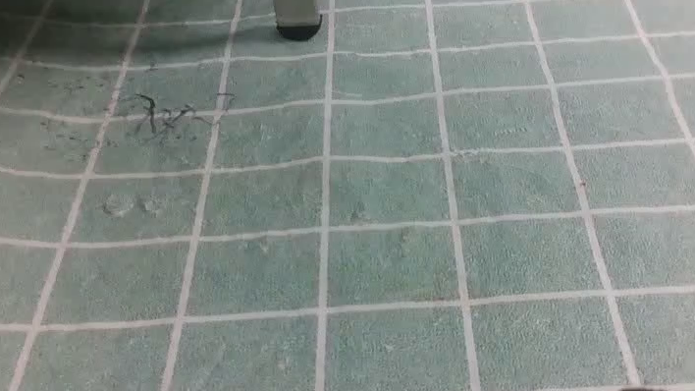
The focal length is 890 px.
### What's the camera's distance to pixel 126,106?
42.2 cm.

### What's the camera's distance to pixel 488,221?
33.2 cm.

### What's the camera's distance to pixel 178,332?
30.6 cm.

